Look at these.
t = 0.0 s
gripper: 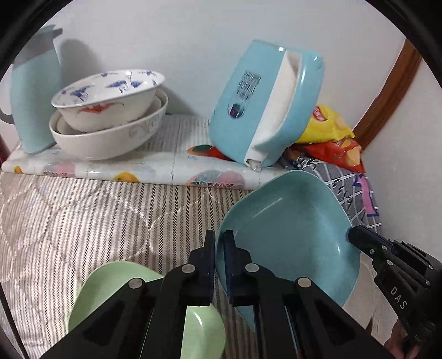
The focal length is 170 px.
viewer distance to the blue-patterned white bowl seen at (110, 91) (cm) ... 22.7
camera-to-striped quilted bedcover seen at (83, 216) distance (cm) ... 16.5
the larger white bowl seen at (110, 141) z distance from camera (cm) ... 15.9
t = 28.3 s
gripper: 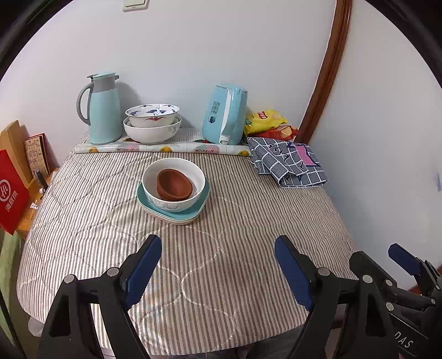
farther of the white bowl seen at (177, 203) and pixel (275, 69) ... pixel (275, 69)
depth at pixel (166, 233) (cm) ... 31.1
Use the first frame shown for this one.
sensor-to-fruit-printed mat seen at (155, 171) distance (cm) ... 20.6
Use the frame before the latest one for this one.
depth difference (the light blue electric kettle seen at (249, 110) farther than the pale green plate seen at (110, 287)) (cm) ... 8.7
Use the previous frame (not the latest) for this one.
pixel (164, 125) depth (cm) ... 29.7
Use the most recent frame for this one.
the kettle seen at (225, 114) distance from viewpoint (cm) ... 48.3
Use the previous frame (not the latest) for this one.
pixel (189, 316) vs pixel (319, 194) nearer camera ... pixel (189, 316)
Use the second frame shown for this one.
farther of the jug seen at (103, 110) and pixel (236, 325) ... jug seen at (103, 110)
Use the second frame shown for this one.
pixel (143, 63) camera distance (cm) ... 42.2
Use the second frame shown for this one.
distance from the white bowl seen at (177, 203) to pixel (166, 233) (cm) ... 7.4
